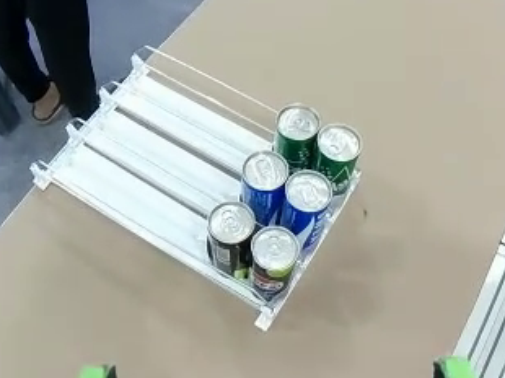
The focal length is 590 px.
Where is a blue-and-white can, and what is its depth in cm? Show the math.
Position in the image: (310, 189)
Edges: (284, 204), (325, 215)
Span in pixels = √((325 − 284)² + (215 − 204)²) = 42 px
Actual span ≈ 4.7 cm
Distance = focal length × actual span / span in pixels = 590 × 4.7 / 42 = 66.0 cm
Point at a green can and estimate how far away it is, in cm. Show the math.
Position in the image: (298, 121)
Edges: (276, 135), (317, 141)
Span in pixels = √((317 − 276)² + (141 − 135)²) = 41 px
Actual span ≈ 4.7 cm
Distance = focal length × actual span / span in pixels = 590 × 4.7 / 41 = 67.6 cm
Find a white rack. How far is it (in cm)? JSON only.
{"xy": [165, 145], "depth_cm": 80.8}
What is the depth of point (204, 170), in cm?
79.4
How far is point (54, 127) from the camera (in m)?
1.855
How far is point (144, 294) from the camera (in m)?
0.713
